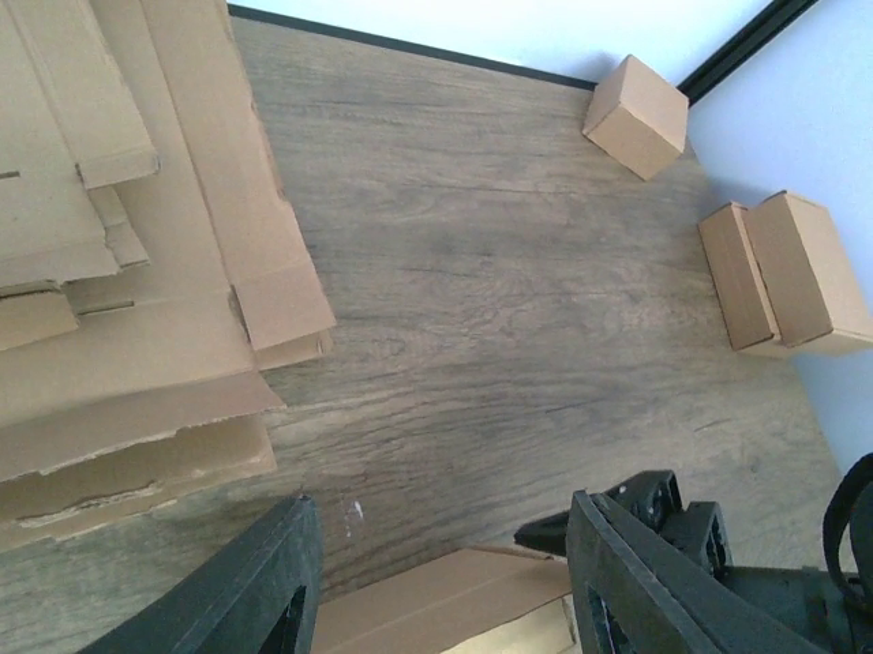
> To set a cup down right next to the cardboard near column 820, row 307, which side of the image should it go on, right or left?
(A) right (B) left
(A)
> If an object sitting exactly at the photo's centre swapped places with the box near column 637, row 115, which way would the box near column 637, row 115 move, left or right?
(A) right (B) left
(B)
